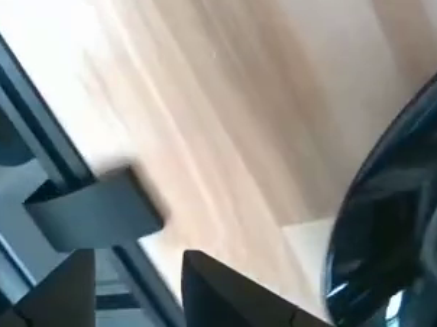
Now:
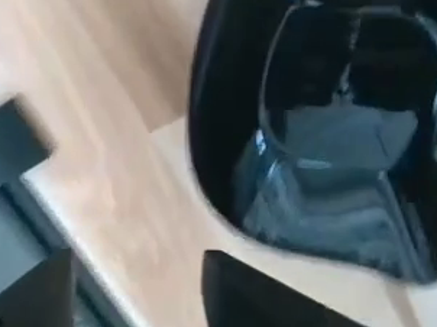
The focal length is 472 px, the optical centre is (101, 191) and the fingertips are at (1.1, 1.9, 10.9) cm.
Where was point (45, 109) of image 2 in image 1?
[161, 179]
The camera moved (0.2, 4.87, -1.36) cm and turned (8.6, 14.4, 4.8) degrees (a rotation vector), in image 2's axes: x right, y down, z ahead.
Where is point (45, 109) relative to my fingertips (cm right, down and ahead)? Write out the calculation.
In image 1: (161, 179)
Lens distortion: small
Without the rotation = (161, 179) rotated by (-8.6, -14.4, -4.8) degrees = (43, 250)
Parallax in y = 250 - 109 = 141 px
Pixels from centre = 250 - 191 = 59 px
Depth = (focal length · move down - pixels from centre · move ahead) / parallax = (472 · 4.87 - 59 · (-1.36)) / 141 = (2298.64 - (-80.24)) / 141 = 2378.88 / 141 = 16.9 cm
Right of the camera = (x - centre x) · depth / focal length = (45 - 101) · 16.9 / 472 = -2.0 cm
Down from the camera = (y - centre y) · depth / focal length = (109 - 191) · 16.9 / 472 = -2.9 cm
Offset = (right, down, depth) - fingertips = (-2.0, -2.9, 16.9) - (1.1, 1.9, 10.9) = (-3.1, -4.8, 6.0) cm
If I closed now, would that point be between the fingertips? no
